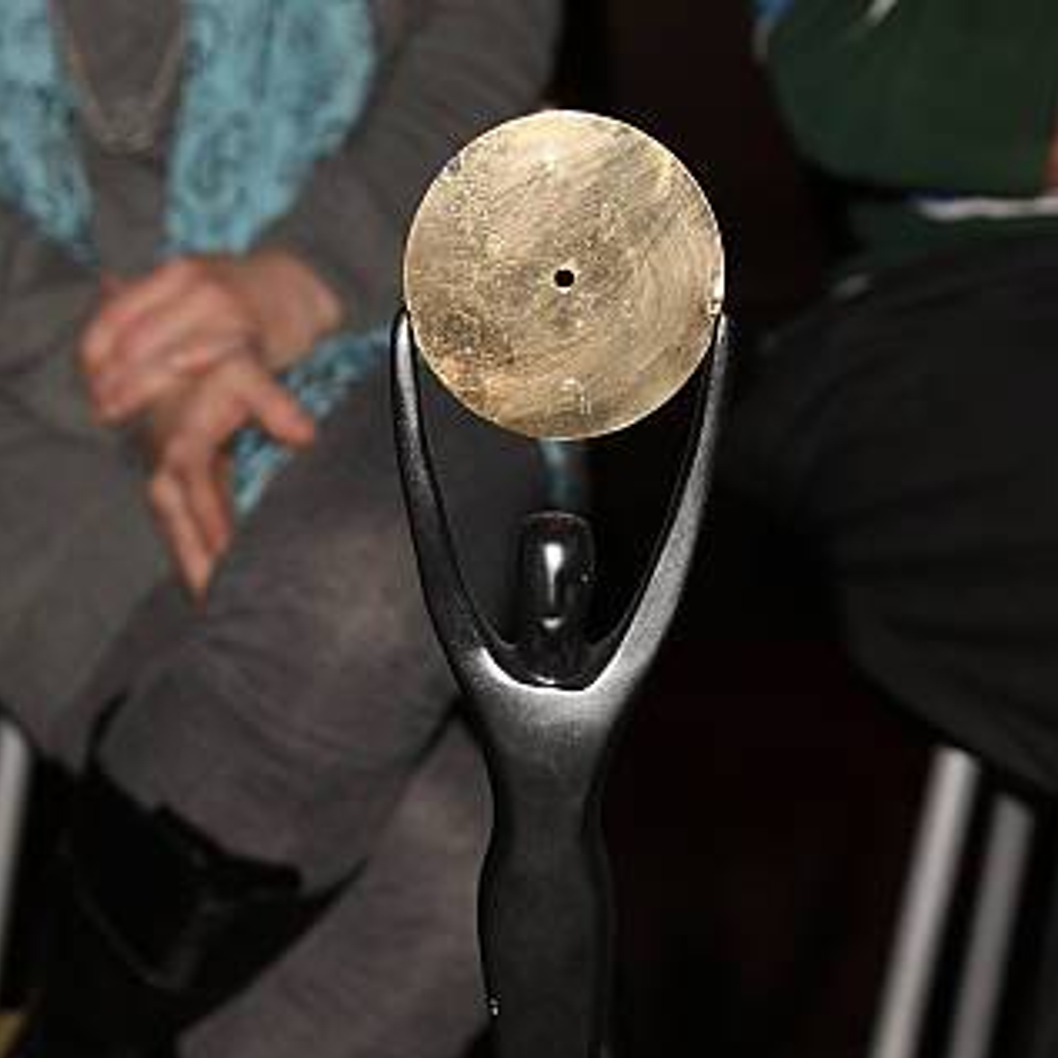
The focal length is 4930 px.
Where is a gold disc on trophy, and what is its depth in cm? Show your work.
Position in the image: (565, 275)
Endpoints: (549, 438), (579, 115)
Span in the image = √((579 − 549)² + (438 − 115)²) = 324 px
Physical span ≈ 7.4 cm
Distance = focal length × physical span ÷ span in the image = 4930 × 7.4 ÷ 324 = 112.6 cm
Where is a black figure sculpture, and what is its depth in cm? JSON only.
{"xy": [549, 785], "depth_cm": 117.9}
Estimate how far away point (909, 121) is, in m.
1.669
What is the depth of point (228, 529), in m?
1.669
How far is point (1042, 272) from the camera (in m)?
1.717
